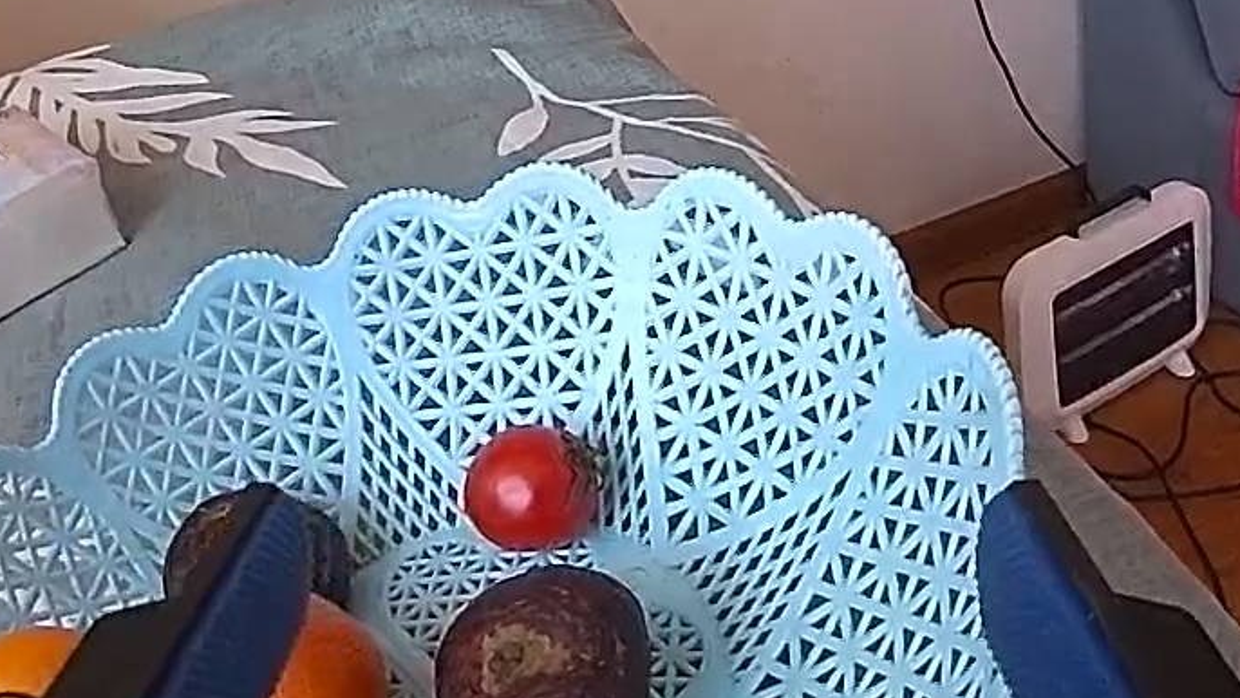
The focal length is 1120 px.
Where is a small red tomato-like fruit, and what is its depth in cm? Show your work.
Pixel: (530, 485)
Opposite edges: (465, 488), (597, 488)
Size in the image = 597 - 465 = 132 px
Actual size: about 2.7 cm
Distance from the camera = focal length * actual size / size in the image = 1120 * 2.7 / 132 = 22.9 cm
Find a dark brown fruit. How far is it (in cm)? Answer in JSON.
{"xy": [550, 657], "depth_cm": 17.4}
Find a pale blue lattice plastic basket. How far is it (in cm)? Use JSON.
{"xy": [810, 452], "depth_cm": 20.5}
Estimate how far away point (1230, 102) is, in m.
1.26
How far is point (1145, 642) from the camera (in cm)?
8.0
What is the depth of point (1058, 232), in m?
1.59
